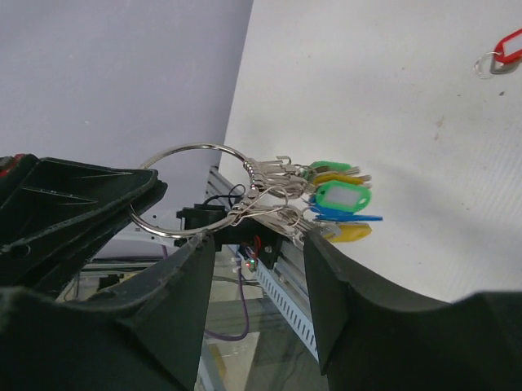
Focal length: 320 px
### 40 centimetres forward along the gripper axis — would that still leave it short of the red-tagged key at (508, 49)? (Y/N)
N

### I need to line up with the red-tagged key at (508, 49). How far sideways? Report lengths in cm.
19.9 centimetres to the right

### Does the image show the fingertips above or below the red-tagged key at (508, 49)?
below

